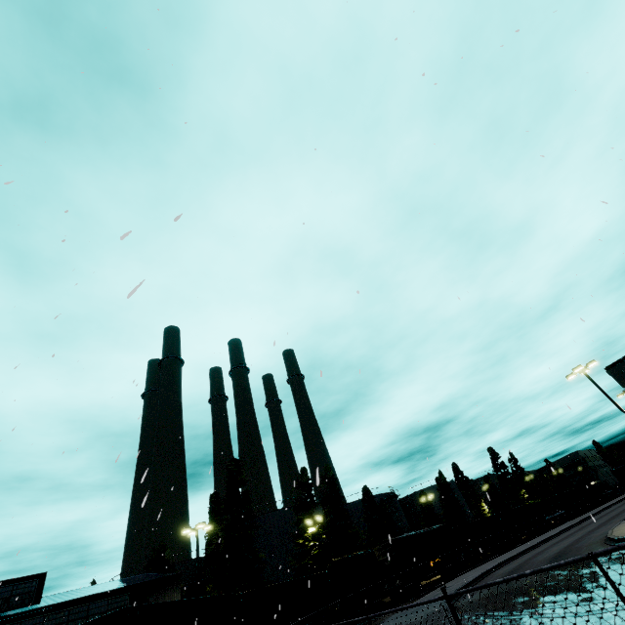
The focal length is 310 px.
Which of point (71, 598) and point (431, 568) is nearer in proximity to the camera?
point (71, 598)

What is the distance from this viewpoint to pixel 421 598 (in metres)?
28.7

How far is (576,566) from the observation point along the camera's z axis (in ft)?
57.3

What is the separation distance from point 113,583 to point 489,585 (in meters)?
41.0

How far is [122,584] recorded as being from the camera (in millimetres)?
27297

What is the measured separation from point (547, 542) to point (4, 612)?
52.6 metres

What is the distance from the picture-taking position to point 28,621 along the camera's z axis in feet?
71.2

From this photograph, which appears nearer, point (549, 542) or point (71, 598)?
point (71, 598)

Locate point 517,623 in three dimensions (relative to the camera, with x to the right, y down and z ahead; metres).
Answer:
(6.82, 10.37, 10.42)

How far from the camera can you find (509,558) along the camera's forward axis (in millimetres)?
32250

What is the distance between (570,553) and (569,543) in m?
6.81

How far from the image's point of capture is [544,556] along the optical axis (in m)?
26.5

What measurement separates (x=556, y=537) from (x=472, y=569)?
11618 mm

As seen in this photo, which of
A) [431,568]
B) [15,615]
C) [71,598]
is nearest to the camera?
[15,615]

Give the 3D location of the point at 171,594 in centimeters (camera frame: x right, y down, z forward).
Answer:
(-1202, 2399, 2661)

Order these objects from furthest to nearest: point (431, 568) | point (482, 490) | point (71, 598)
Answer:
point (482, 490)
point (431, 568)
point (71, 598)

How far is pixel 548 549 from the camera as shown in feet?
97.5

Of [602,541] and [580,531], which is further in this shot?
[580,531]

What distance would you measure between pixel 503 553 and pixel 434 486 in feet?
91.6

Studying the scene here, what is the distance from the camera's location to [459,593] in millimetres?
3680

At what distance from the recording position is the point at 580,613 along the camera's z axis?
893 centimetres

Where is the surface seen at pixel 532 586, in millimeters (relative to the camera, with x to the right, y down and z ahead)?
(11925, 14833, 16922)

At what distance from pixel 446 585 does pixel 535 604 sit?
22.8m
